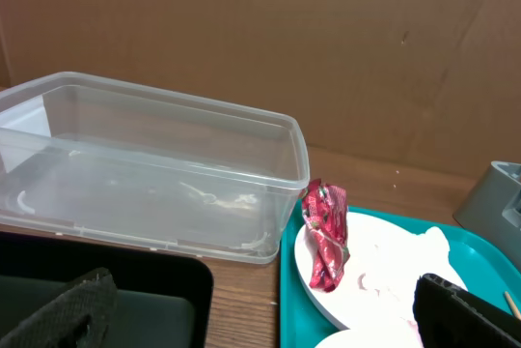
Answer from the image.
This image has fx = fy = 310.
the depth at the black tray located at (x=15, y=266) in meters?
Around 0.251 meters.

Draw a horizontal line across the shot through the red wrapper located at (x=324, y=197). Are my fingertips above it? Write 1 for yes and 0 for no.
0.

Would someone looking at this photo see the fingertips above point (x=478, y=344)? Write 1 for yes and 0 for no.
1.

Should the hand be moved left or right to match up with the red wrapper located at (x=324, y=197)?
From what I can see, right.

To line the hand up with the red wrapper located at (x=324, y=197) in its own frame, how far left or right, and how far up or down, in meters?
Move the gripper 0.068 meters to the right and 0.113 meters down.

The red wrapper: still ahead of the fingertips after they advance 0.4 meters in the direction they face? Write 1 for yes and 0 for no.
0

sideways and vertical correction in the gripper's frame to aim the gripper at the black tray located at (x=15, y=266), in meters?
In the gripper's own frame, pointing the fingers straight at the black tray located at (x=15, y=266) calls for a shift of 0.202 meters to the left and 0.104 meters down.

